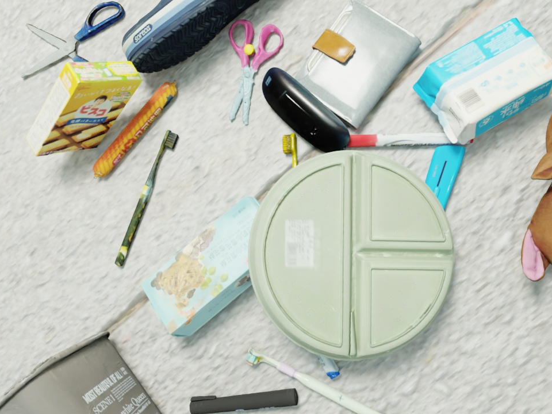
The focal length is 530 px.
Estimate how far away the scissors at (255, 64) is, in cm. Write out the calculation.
Edges: (271, 24), (246, 125)
Real size across the line of sight ≈ 13.2 cm
Apparent size = √((271 − 246)² + (125 − 24)²) = 104 px
Distance = focal length × real size / apparent size = 530 × 13.2 / 104 = 67.3 cm
